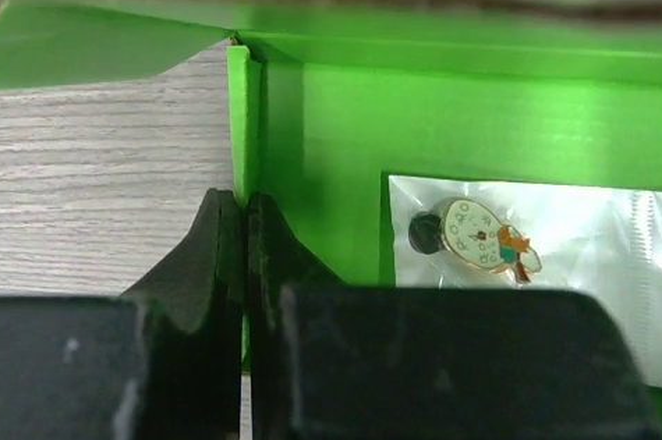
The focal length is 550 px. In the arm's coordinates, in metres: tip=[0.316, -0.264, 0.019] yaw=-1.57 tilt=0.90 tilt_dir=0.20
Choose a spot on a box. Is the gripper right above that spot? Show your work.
Box: at (361, 84)
Going straight down, the gripper lands at: (249, 207)
Error right in the picture ~ 0.032 m
Error up in the picture ~ 0.034 m
Picture right, in the arm's axes = (cos(yaw), sin(yaw)) = (cos(-1.57), sin(-1.57)) = (0.001, -1.000)
Picture up, in the arm's axes = (-sin(yaw), cos(yaw)) = (1.000, 0.001)
Move = error right * picture right + error up * picture up = 0.032 * (0.001, -1.000) + 0.034 * (1.000, 0.001) = (0.034, -0.032) m
Target = tip + move = (0.316, -0.264) + (0.034, -0.032) = (0.350, -0.296) m
Length of the move = sqrt(0.034**2 + (-0.032)**2) = 0.047 m
Lined up (within 0.02 m)? 0.047 >= 0.02, so no
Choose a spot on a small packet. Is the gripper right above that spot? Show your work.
Small packet: at (619, 245)
Going straight down, the gripper lands at: (249, 207)
Error right in the picture ~ 0.092 m
Error up in the picture ~ -0.006 m
Picture right, in the arm's axes = (cos(yaw), sin(yaw)) = (cos(-1.57), sin(-1.57)) = (0.001, -1.000)
Picture up, in the arm's axes = (-sin(yaw), cos(yaw)) = (1.000, 0.001)
Move = error right * picture right + error up * picture up = 0.092 * (0.001, -1.000) + (-0.006) * (1.000, 0.001) = (-0.006, -0.092) m
Target = tip + move = (0.316, -0.264) + (-0.006, -0.092) = (0.310, -0.356) m
Length of the move = sqrt((-0.006)**2 + (-0.092)**2) = 0.092 m
Lined up (within 0.02 m)? 0.092 >= 0.02, so no
